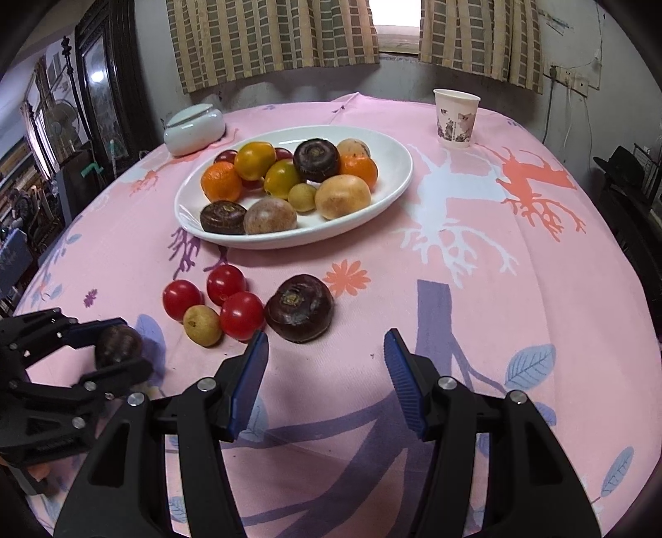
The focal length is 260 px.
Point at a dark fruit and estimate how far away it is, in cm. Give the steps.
Position in the image: (300, 313)
Endpoints: (277, 333), (325, 285)
Apparent size = sqrt((325 - 277)^2 + (333 - 285)^2) = 68 px
Actual size: about 4.0 cm
Depth = focal length * actual size / apparent size = 260 * 4.0 / 68 = 15.3 cm
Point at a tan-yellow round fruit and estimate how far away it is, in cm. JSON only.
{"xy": [343, 195], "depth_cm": 18.3}
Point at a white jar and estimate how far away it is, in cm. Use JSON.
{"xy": [198, 126], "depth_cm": 38.6}
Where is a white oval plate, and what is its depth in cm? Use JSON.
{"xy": [394, 161], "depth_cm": 24.9}
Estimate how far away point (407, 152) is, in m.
0.23
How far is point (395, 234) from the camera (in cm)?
20.1
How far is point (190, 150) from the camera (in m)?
0.41
